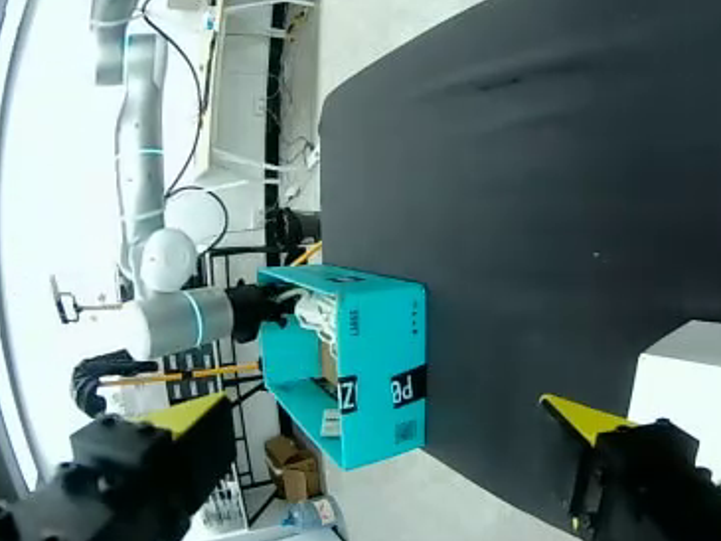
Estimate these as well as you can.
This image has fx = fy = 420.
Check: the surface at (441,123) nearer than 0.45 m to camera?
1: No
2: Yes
1

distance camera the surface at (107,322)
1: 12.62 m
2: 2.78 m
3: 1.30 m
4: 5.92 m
2

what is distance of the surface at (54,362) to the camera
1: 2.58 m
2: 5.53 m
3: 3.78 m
1

